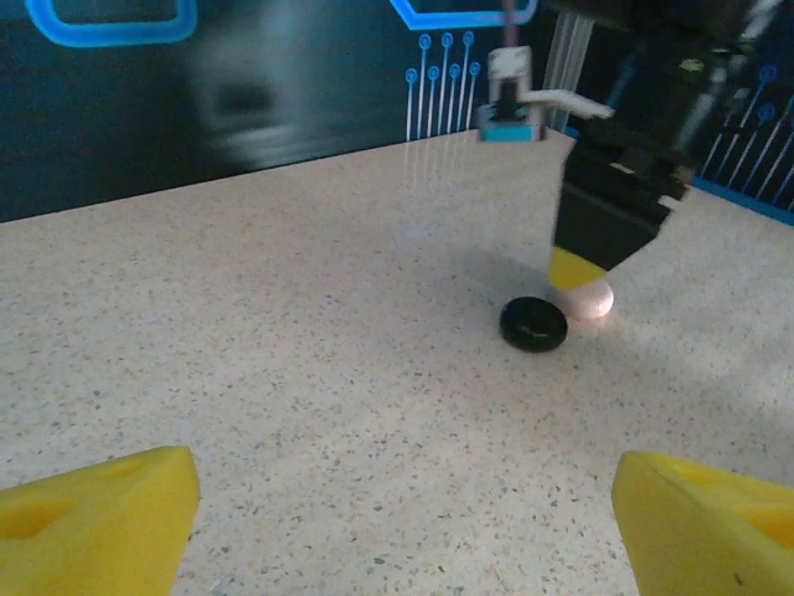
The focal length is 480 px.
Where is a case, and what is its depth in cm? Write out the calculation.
Pixel: (532, 324)
Opposite edges: (499, 324), (567, 324)
Span in the image = 567 − 499 = 68 px
True span ≈ 4.9 cm
Distance = focal length × true span ÷ span in the image = 480 × 4.9 ÷ 68 = 34.6 cm
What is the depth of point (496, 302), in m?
0.392
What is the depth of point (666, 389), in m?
0.325
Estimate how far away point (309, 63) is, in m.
0.542
